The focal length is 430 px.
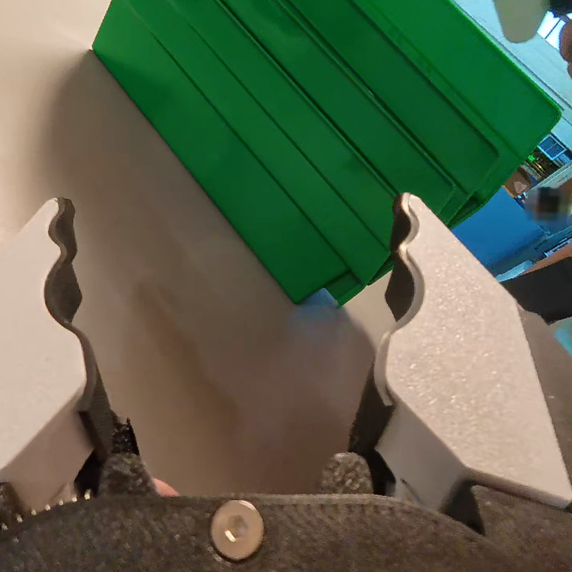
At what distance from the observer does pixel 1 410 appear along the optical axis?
0.066 meters

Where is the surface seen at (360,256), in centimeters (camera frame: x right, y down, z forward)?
(4.4, -2.2, 27.8)

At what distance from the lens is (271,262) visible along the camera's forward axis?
1.007 feet

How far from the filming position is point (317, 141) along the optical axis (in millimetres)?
262

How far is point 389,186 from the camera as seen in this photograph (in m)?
0.253

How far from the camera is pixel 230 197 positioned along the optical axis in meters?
0.304

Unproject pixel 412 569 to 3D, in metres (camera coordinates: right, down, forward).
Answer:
(0.013, 0.030, 0.053)

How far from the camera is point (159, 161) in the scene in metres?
0.292

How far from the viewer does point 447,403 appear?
75 millimetres

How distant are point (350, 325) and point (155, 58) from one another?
0.250m

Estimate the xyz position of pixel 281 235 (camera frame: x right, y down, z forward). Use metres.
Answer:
(-0.006, -0.038, 0.297)

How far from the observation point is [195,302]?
0.765 ft

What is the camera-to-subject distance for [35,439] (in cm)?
6.3
